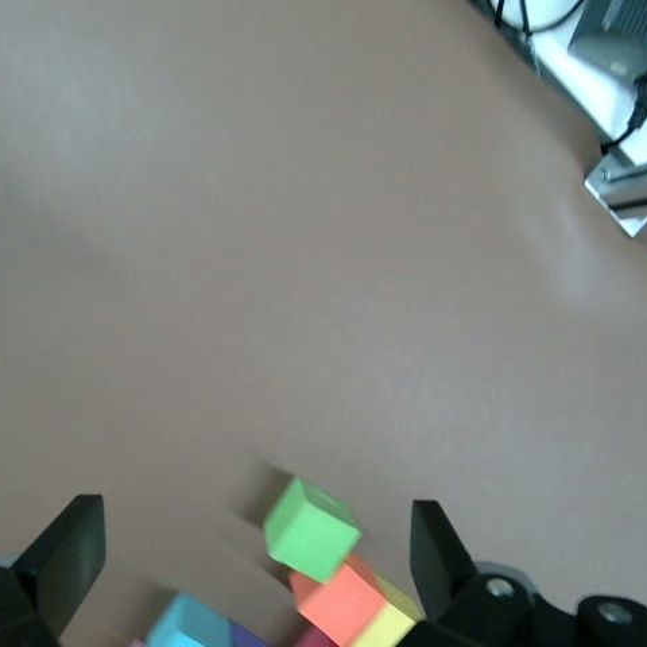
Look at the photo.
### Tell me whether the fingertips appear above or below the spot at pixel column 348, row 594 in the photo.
Above

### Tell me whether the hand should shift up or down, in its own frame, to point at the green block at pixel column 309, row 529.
Down

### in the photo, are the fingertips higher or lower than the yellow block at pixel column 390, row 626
Higher

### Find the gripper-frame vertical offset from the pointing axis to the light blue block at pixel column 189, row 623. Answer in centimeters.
Down: 23.5cm

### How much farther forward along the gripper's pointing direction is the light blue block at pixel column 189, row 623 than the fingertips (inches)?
11.6in

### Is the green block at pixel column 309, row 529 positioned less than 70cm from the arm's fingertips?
Yes

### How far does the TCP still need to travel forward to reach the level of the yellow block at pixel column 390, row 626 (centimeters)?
29.0cm

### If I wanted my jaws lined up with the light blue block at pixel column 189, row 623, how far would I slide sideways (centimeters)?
Left: 8.4cm

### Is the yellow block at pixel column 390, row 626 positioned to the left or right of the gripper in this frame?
Right

